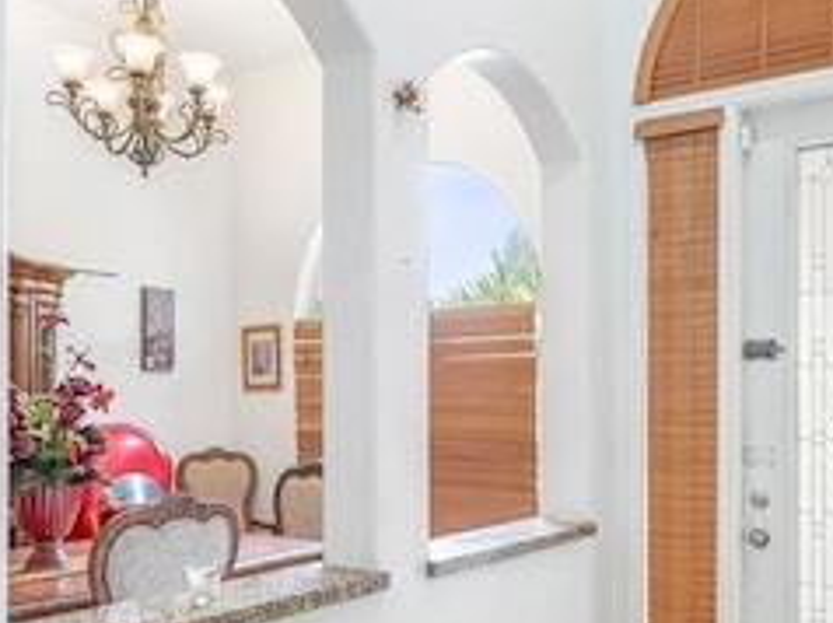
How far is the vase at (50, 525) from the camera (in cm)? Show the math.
Edge pixels: (50, 482), (50, 569)
True size ≈ 28.0 cm
Apparent size = 569 - 482 = 87 px
Focal length ≈ 940 px
Depth = focal length × true size / apparent size = 940 × 28.0 / 87 = 302.5 cm
